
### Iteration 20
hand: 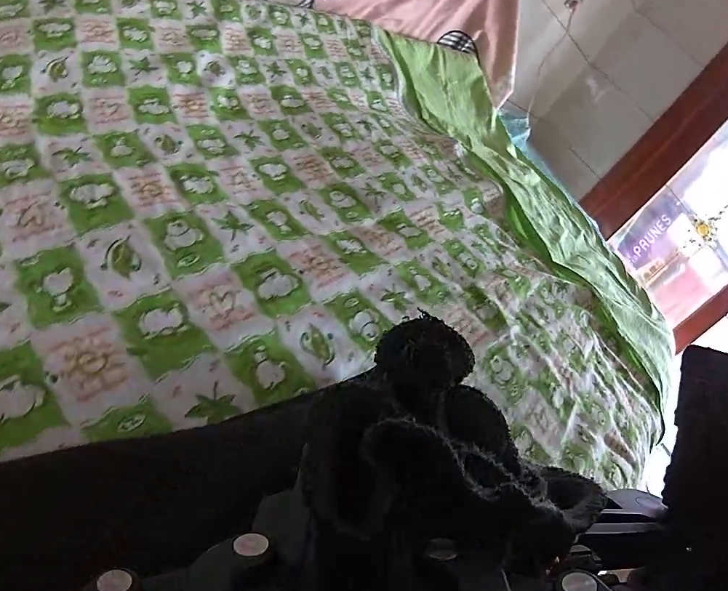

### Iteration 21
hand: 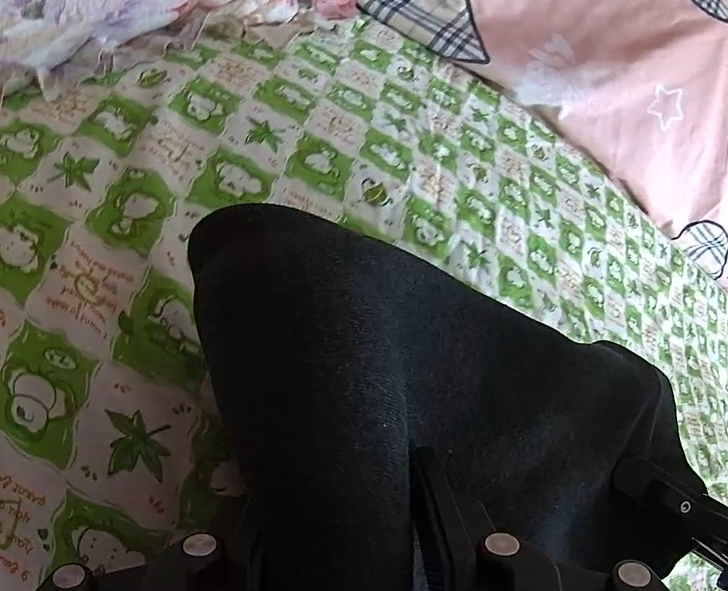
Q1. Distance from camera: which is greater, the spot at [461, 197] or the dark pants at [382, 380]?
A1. the spot at [461, 197]

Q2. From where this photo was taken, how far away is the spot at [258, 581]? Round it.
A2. 7 centimetres

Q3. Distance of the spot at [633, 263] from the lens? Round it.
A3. 46 centimetres

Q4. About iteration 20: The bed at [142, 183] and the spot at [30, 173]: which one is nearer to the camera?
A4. the spot at [30, 173]

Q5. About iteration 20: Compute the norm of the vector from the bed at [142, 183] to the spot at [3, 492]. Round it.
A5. 20 centimetres

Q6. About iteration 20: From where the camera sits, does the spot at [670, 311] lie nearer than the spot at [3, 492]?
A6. no

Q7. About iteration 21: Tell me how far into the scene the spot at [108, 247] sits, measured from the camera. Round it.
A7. 17 centimetres

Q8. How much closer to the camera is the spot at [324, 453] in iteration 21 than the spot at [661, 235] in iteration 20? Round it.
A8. 179 centimetres

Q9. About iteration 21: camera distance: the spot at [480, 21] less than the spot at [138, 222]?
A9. no

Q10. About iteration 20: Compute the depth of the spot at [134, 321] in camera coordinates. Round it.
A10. 20 centimetres

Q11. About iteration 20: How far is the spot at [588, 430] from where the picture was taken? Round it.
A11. 34 centimetres

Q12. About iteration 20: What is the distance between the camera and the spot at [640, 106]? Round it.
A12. 157 centimetres

